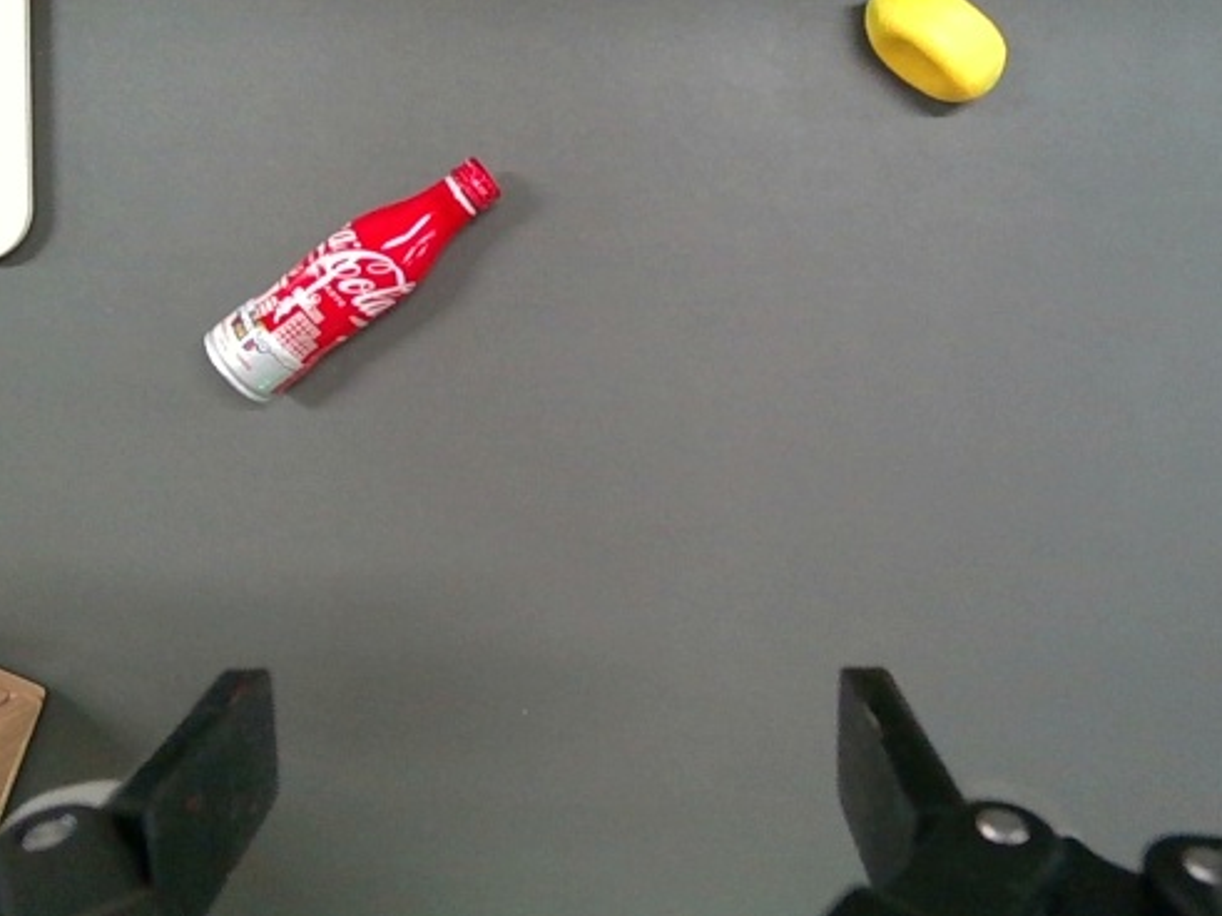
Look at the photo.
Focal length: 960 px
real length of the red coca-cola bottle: 18.6 cm
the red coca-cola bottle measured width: 4.9 cm
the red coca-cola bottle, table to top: 5.1 cm
